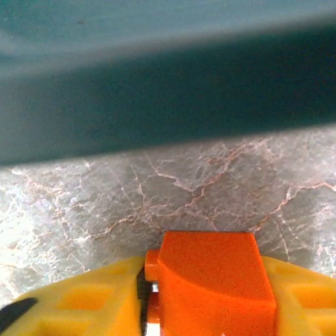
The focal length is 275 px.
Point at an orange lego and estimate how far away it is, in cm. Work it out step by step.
Pixel: (211, 276)
Edges: (158, 283), (269, 283)
Size in pixels = 269 - 158 = 111 px
Physical size ~ 3.0 cm
Distance = focal length * physical size / size in pixels = 275 * 3.0 / 111 = 7.4 cm
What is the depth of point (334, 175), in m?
0.083
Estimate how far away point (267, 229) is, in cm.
8.9
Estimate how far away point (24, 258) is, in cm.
9.5
